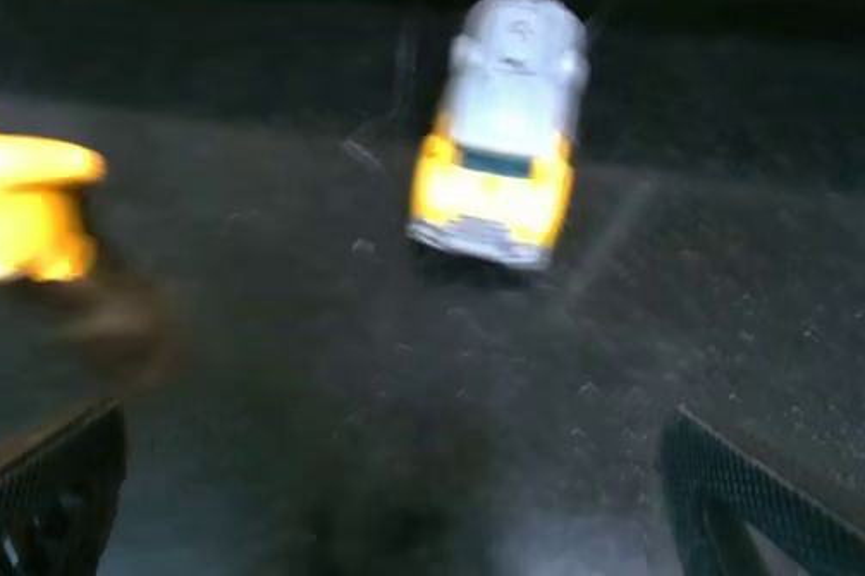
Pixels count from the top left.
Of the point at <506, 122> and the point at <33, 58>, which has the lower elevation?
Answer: the point at <33, 58>
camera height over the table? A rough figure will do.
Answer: 24 cm
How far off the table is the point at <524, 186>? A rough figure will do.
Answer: 5 cm
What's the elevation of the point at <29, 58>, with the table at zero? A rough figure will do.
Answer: 0 cm
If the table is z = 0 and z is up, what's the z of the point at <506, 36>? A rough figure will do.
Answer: 7 cm
